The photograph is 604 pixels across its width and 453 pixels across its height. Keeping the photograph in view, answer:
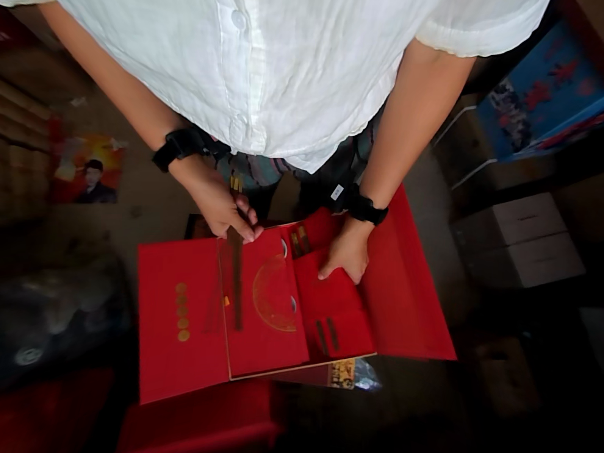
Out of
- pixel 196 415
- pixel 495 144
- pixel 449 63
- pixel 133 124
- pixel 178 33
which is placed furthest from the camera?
pixel 495 144

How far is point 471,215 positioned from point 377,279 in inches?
39.16

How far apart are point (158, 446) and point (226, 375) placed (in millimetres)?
196

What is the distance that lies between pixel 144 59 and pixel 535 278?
1266 millimetres

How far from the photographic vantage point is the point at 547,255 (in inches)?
37.90

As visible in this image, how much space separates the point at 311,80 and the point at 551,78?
1036 millimetres

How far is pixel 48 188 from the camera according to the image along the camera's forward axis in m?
1.347

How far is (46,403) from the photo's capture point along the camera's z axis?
33.46 inches

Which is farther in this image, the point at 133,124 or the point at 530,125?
the point at 530,125

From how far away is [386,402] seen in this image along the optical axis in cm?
120.3

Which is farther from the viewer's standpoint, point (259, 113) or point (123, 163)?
point (123, 163)

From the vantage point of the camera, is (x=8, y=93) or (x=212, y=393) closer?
(x=212, y=393)

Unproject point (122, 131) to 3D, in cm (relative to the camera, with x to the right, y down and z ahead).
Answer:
(-101.8, -53.8, 148.3)

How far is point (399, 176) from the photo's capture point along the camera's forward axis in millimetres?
354

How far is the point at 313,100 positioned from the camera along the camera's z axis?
0.214 metres

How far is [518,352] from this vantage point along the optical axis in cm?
96.3

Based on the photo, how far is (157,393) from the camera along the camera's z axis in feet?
1.495

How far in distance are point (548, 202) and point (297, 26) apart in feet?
4.288

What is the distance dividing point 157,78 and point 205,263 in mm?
383

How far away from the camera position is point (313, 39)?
18.2 centimetres

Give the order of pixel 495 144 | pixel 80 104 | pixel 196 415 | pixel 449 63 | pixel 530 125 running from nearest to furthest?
pixel 449 63 < pixel 196 415 < pixel 530 125 < pixel 495 144 < pixel 80 104

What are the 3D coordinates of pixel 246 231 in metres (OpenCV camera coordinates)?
(-0.090, 0.009, 0.421)

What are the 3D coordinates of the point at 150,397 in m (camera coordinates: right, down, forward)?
(-0.262, 0.295, 0.450)
